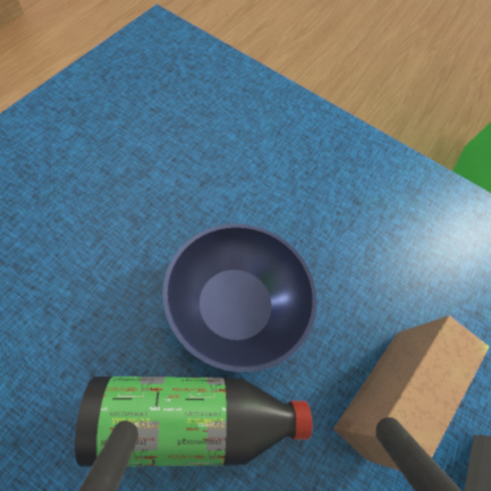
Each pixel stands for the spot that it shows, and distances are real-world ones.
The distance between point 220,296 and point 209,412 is 12.4 cm.
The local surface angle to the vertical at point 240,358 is 36°.
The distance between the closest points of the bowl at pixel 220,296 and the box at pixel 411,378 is 7.7 cm.
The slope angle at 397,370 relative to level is 90°.
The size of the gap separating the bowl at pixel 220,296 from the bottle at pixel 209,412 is 0.6 cm.
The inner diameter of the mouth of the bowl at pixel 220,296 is 13.5 cm.
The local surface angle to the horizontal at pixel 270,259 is 50°.
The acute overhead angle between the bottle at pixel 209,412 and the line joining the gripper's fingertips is 1°.
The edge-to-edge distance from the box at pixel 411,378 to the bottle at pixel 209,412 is 3.7 cm.
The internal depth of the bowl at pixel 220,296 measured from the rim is 3.9 cm.
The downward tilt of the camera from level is 62°.
